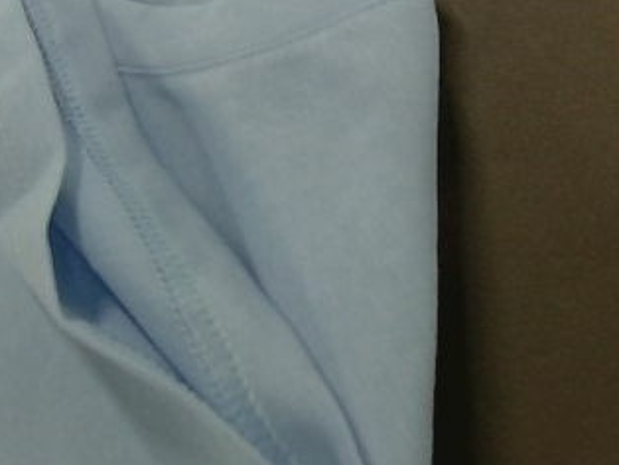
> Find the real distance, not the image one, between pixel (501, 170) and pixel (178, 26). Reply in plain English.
It's about 88 mm.
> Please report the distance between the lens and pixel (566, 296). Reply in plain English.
Pixel (566, 296) sits about 207 mm away.
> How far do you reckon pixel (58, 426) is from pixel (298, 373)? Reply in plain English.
About 73 mm.
